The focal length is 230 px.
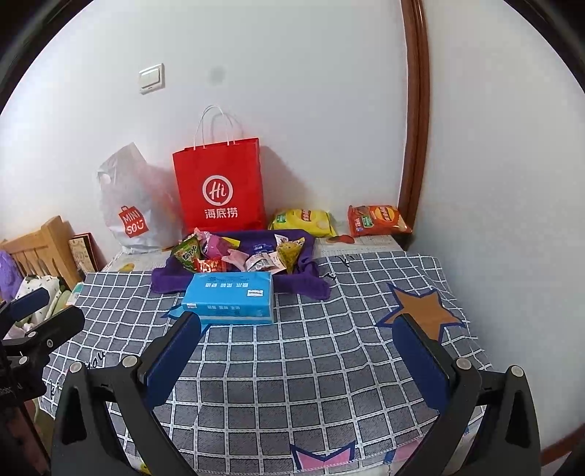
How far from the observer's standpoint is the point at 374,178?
2.203 feet

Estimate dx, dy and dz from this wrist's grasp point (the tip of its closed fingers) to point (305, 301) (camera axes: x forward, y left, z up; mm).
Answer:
(295, -16, -62)

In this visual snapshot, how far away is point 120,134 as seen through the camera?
49.4cm

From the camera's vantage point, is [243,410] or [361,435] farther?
[243,410]

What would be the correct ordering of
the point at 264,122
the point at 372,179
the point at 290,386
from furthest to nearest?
1. the point at 372,179
2. the point at 264,122
3. the point at 290,386

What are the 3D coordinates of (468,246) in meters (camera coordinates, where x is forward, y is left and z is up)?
(0.432, -0.416, 0.006)

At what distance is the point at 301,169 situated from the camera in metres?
0.643

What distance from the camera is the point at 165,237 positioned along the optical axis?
57.6 centimetres

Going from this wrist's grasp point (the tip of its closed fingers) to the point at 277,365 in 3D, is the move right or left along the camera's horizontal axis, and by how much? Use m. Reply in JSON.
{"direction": "left", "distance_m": 0.029}

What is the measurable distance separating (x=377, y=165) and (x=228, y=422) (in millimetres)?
736

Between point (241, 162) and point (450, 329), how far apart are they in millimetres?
578

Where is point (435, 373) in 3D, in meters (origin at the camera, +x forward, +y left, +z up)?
(0.062, -0.051, -0.046)

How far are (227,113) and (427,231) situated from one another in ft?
2.257

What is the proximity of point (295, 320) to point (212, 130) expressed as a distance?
548mm

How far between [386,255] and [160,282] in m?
0.537

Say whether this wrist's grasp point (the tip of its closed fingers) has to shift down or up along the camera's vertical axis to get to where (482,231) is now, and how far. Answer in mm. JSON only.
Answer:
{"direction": "up", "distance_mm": 77}

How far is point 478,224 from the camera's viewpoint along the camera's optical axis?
39.2 centimetres

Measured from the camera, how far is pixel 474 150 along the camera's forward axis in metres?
0.363

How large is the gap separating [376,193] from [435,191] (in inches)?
7.95

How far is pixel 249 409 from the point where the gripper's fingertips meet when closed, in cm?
22.0

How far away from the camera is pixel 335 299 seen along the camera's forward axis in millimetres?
421

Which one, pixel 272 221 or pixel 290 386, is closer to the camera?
pixel 290 386

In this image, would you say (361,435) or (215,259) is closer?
(361,435)

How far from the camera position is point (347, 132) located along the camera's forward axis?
589 mm

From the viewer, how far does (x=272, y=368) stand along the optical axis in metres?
0.293

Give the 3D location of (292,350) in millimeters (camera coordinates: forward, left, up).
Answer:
(329, 7, -159)

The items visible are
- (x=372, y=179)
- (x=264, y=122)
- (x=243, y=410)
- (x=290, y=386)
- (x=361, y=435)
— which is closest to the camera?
(x=361, y=435)
